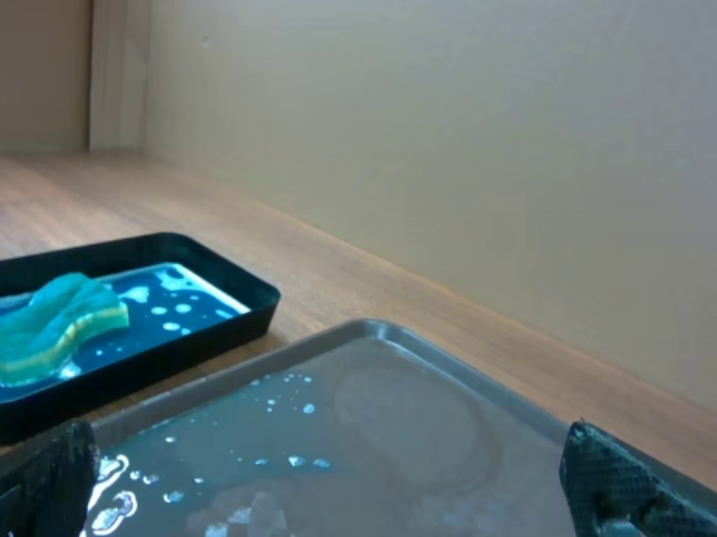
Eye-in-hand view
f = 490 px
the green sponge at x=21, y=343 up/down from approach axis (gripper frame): Down: 12.4 cm
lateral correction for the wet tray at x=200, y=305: Left
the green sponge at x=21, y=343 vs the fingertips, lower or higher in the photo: Higher
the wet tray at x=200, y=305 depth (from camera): 49.3 cm
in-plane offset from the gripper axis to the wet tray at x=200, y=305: Left: 13.4 cm and down: 16.9 cm
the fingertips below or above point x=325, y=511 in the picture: Above
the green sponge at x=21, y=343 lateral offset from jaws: Left: 22.4 cm
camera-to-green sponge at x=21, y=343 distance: 34.7 cm
